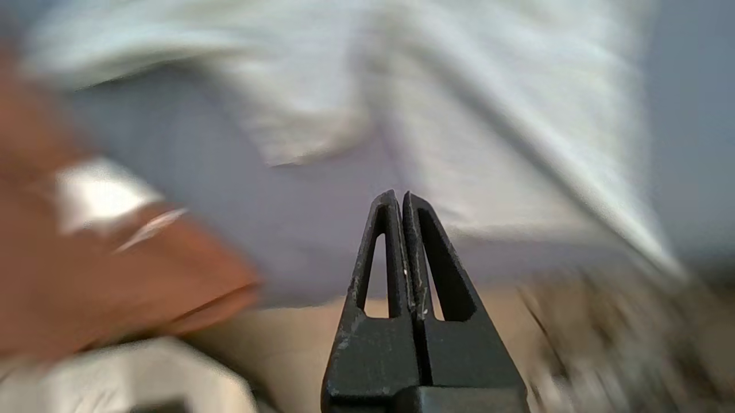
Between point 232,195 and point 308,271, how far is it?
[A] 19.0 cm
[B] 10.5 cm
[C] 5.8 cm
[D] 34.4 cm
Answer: [B] 10.5 cm
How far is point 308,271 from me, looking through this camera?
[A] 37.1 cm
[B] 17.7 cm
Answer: [A] 37.1 cm
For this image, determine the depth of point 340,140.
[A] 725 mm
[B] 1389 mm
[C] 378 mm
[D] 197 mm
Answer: [C] 378 mm
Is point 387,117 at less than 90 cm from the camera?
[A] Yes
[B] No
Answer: [A] Yes
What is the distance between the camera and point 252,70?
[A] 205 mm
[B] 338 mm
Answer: [B] 338 mm
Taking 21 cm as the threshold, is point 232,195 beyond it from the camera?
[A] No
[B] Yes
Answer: [B] Yes
